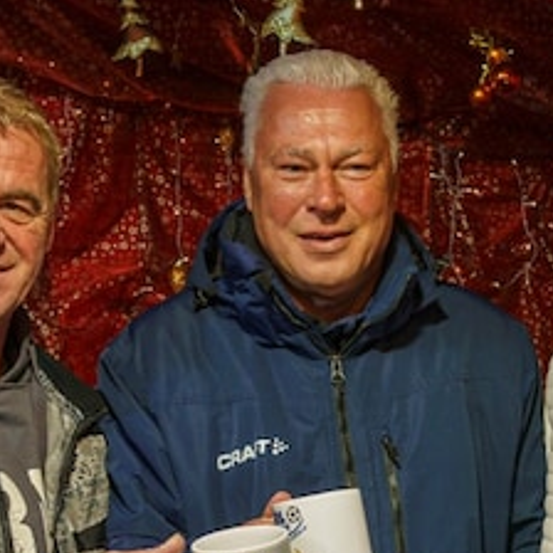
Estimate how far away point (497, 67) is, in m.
3.141
